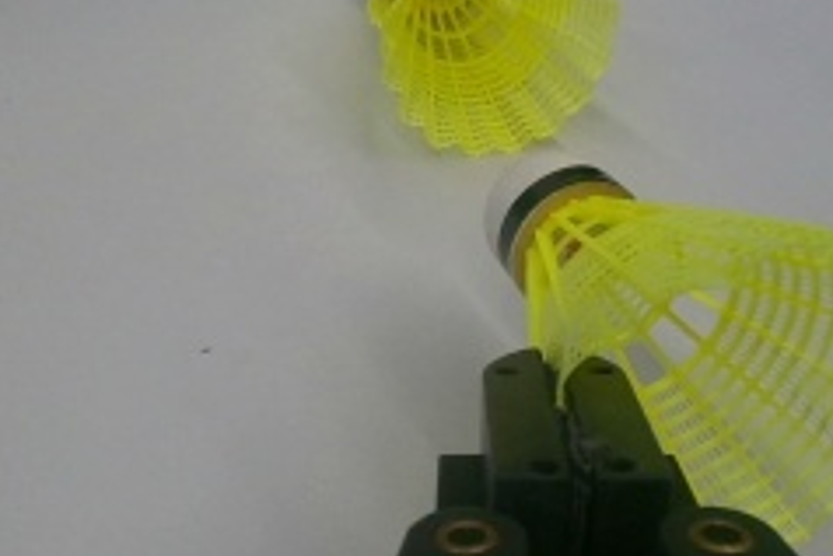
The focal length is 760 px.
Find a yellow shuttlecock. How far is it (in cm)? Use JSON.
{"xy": [491, 12], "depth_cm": 23.2}
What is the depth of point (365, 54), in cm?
24.2
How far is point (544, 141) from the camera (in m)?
0.23
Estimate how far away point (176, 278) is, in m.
0.18
